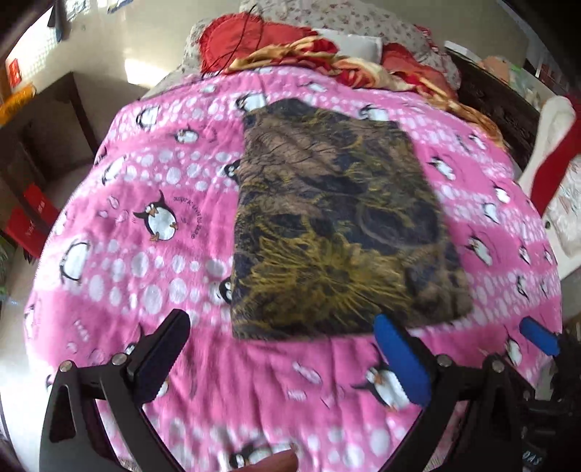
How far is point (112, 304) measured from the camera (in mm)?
145

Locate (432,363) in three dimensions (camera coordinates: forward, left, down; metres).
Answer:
(0.061, -0.057, 0.043)

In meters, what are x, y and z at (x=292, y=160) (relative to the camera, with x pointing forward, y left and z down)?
(0.213, -0.012, -0.088)

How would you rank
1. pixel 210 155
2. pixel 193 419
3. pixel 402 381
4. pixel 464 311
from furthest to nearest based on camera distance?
1. pixel 210 155
2. pixel 464 311
3. pixel 193 419
4. pixel 402 381

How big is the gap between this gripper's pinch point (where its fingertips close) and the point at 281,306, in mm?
5

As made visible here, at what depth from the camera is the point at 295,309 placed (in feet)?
0.440

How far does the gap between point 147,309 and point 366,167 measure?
0.245m

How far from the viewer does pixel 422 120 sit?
0.270m

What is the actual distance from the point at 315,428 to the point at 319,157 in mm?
249

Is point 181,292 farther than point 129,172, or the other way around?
point 129,172

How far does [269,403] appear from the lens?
0.129 meters

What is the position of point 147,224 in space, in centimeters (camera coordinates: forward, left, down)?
(18.7, 12.9, -2.2)

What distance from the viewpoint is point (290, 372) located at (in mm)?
143

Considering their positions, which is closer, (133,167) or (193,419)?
(193,419)

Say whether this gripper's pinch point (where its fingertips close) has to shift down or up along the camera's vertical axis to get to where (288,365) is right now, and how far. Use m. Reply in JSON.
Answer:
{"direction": "down", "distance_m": 0.050}

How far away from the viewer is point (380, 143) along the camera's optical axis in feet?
0.789

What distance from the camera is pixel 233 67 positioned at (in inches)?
12.12

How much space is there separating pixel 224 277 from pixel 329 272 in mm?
84

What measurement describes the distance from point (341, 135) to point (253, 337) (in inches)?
9.56

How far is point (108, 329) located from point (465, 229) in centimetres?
39.7

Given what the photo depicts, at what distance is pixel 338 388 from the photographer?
13.7cm

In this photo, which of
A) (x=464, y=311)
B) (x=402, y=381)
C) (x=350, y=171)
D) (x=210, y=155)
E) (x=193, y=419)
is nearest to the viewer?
(x=402, y=381)

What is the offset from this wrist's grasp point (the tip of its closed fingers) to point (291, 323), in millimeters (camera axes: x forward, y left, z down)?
(-2, -6, 11)

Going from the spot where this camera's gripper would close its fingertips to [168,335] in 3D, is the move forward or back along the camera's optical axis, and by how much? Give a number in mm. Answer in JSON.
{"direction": "back", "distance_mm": 49}

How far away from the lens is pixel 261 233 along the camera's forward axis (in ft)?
0.563

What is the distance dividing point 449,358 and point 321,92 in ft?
1.199

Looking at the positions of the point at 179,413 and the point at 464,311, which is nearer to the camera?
the point at 179,413
